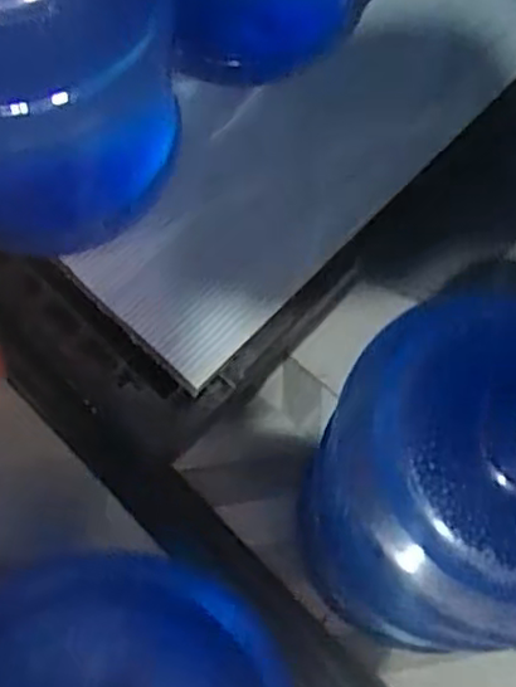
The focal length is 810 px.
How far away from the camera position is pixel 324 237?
31.76 inches

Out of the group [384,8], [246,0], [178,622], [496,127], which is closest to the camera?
[178,622]

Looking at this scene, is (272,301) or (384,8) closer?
(272,301)

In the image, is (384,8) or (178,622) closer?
(178,622)

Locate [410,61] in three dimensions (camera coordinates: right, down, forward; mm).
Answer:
(167, -311, 881)

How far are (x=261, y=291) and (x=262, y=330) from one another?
1.56 inches

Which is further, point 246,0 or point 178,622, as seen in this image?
point 246,0

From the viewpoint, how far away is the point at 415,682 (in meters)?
0.830

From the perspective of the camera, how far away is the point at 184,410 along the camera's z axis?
0.759 m

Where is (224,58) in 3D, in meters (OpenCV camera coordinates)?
(-0.034, -0.288, 0.806)

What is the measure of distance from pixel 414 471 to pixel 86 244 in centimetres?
39.5

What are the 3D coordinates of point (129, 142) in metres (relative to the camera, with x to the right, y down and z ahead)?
(-0.119, -0.185, 0.738)

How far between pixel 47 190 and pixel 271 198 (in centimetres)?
24.3

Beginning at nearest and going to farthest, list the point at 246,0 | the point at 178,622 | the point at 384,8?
the point at 178,622 < the point at 246,0 < the point at 384,8

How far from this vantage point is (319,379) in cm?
93.2

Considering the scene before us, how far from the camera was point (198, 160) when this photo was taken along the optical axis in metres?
0.845

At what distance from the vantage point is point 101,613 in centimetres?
51.4

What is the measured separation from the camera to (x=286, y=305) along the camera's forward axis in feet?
2.556

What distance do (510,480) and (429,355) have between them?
10.2 centimetres

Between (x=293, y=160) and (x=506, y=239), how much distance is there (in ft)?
1.093

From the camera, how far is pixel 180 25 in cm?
77.5

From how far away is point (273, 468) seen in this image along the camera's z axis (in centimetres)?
89.5

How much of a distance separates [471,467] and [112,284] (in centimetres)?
39.7
